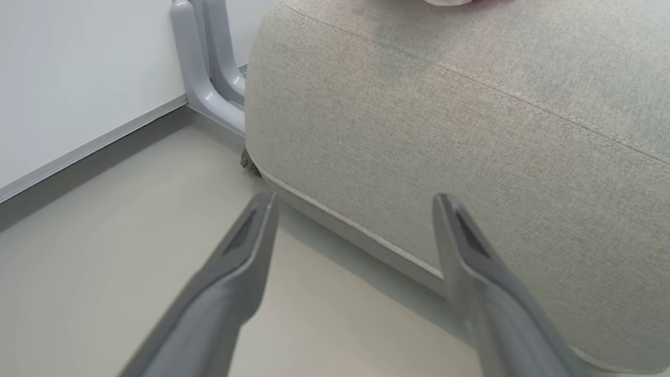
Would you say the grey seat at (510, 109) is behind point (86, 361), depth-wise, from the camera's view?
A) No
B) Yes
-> A
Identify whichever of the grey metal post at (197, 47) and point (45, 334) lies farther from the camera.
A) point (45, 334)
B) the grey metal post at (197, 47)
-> B
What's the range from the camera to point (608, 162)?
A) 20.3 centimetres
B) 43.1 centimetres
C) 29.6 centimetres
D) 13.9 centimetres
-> C
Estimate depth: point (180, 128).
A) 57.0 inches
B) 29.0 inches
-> B
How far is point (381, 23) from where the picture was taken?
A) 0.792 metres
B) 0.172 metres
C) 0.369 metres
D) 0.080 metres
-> C
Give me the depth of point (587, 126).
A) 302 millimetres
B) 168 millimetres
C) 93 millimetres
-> A
